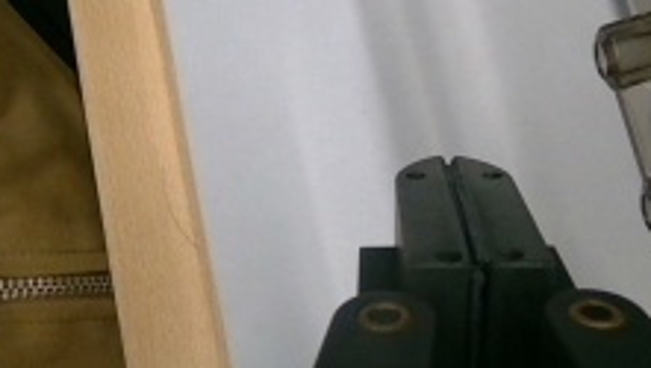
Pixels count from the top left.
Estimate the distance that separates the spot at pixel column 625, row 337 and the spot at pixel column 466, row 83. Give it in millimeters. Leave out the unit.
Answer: 127
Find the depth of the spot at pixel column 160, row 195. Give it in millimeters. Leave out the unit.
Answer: 211
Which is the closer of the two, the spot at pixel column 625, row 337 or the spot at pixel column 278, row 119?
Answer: spot at pixel column 625, row 337
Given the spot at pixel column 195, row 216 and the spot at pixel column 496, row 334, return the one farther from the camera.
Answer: spot at pixel column 195, row 216
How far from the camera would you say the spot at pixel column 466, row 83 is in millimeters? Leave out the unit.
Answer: 181
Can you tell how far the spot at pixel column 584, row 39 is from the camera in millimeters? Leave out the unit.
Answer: 177
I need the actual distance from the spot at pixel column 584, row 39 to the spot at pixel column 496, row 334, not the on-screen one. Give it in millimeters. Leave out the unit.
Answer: 130
